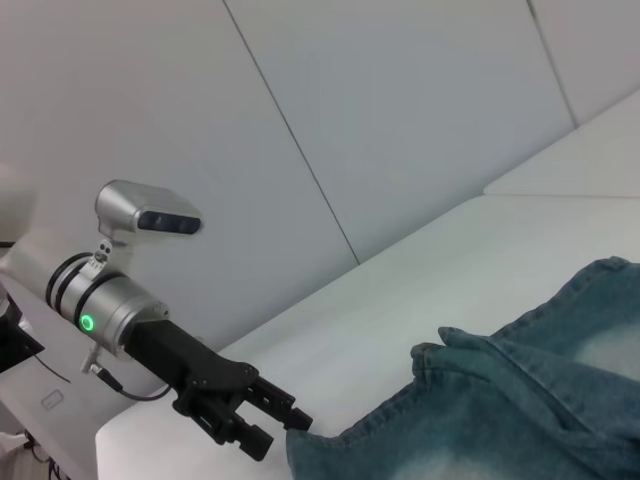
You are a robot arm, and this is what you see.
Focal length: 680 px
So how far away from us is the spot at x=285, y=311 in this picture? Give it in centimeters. Maybe 91.8 cm.
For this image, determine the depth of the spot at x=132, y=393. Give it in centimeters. About 89.5 cm from the camera.
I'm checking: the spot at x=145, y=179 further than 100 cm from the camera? No.
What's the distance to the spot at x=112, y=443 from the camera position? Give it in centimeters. Around 78.5 cm.
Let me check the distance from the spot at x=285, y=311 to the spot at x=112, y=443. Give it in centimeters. 26.6 cm or so.
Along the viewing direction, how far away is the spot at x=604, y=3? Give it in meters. Approximately 1.029 m.
